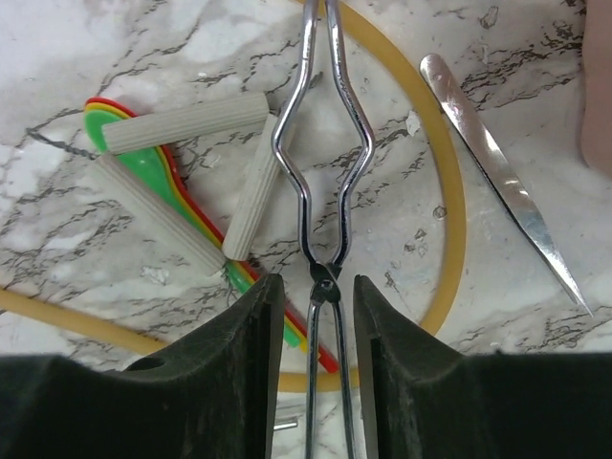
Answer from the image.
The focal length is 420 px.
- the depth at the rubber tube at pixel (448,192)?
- 16.1 cm
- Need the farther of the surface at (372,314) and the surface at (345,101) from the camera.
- the surface at (345,101)
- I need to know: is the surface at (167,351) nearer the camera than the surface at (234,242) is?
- yep
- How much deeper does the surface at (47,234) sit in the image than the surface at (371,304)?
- 6.7 cm
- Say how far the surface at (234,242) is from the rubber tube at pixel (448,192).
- 8.6 cm
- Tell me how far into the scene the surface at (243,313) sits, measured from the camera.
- 10.4 cm
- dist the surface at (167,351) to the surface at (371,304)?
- 5.1 cm
